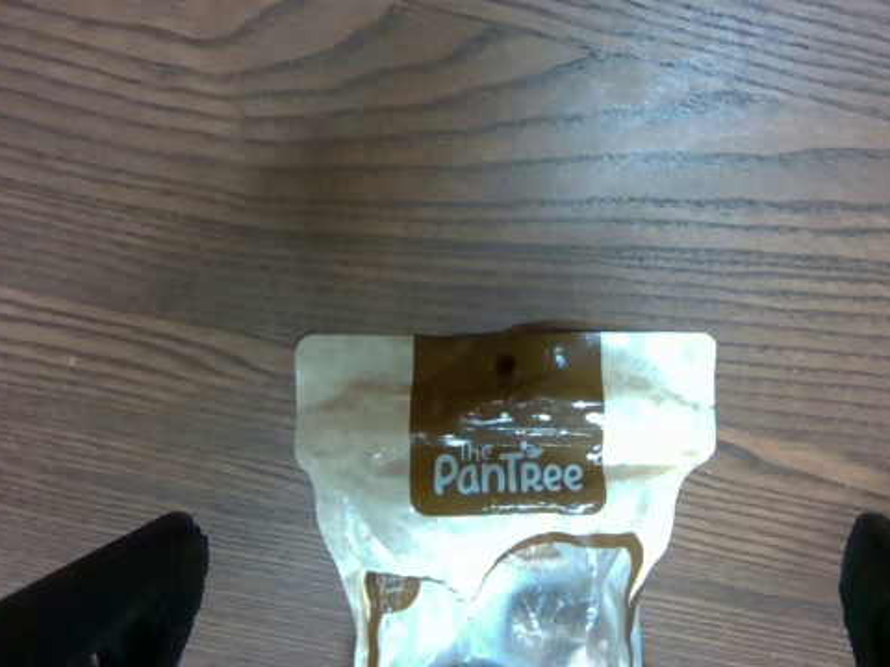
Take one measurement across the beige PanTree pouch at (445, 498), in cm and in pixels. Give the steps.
Physical size ≈ 13.7 cm
Edges: (316, 498), (675, 498)
Size in pixels = 675 - 316 = 359 px
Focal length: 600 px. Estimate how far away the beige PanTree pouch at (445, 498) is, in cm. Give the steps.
Distance = focal length × physical size / size in pixels = 600 × 13.7 / 359 = 22.9 cm
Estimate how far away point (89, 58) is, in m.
0.196
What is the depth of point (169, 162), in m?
0.206
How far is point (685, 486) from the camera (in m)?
0.245
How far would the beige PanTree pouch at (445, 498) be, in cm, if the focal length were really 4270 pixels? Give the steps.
Distance = focal length × physical size / size in pixels = 4270 × 13.7 / 359 = 162.9 cm
